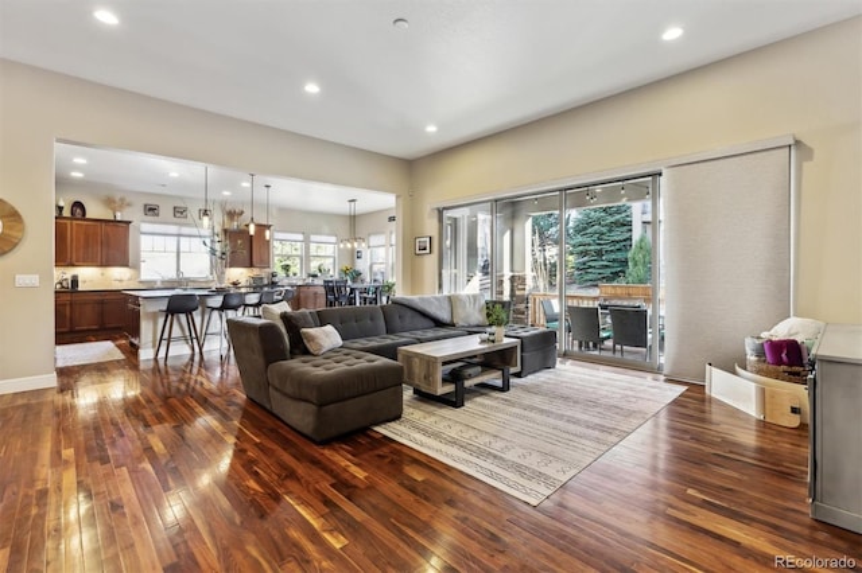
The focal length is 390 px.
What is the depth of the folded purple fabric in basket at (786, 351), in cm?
337.9
